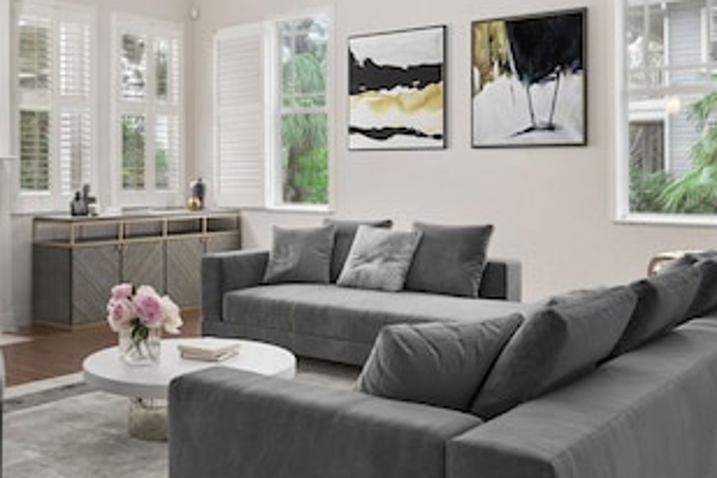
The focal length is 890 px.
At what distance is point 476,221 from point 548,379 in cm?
439

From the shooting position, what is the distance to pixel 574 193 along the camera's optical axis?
6.07 meters

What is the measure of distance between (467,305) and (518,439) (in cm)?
333

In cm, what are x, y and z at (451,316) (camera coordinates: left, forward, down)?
(-49, 485, 41)

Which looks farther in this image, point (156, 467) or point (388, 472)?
point (156, 467)

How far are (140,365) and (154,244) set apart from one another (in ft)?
11.6

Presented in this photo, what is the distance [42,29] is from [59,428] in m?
3.89

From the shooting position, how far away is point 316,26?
7492 millimetres

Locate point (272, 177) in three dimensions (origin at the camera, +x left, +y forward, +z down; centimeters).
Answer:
(76, 781, -55)

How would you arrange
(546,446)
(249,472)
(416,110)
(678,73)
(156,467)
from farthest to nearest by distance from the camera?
(416,110) → (678,73) → (156,467) → (249,472) → (546,446)

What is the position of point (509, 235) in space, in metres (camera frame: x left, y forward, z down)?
(-1.05, 6.39, -0.03)

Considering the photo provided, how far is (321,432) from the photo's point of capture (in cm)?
208

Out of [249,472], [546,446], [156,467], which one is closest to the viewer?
[546,446]

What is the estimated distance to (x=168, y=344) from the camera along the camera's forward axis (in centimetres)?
433

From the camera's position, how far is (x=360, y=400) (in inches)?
84.7

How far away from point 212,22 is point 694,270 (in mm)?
5902

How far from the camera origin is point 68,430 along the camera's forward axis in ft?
13.3

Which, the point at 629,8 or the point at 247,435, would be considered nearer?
the point at 247,435

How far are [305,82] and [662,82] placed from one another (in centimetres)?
301

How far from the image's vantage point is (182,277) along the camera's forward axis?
7.43 m

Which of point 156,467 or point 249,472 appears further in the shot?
point 156,467

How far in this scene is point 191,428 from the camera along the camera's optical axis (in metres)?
2.32

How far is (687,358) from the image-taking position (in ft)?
8.50
